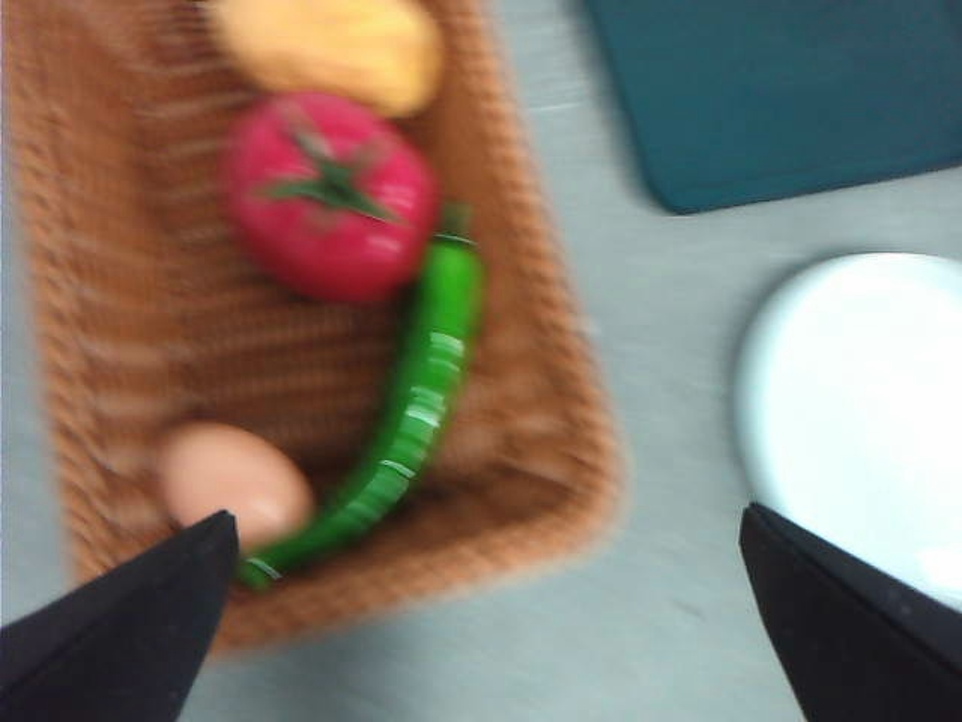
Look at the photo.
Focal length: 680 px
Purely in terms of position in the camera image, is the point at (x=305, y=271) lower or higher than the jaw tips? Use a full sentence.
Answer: The point at (x=305, y=271) is higher in the camera image.
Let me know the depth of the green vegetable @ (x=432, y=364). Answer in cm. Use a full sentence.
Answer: In camera coordinates, the green vegetable @ (x=432, y=364) has a depth of 28.8 centimeters.
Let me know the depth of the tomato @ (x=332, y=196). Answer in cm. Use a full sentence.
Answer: In camera coordinates, the tomato @ (x=332, y=196) has a depth of 26.0 centimeters.
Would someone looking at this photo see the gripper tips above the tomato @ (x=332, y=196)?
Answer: No.
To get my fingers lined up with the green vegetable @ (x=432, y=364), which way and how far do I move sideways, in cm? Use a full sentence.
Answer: To line the gripper up with the green vegetable @ (x=432, y=364), it needs to move 2.6 centimeters to the left.
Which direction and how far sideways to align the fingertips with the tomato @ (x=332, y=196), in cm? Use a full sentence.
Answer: The side-to-side move that centers the gripper on the tomato @ (x=332, y=196) is 6.2 centimeters to the left.
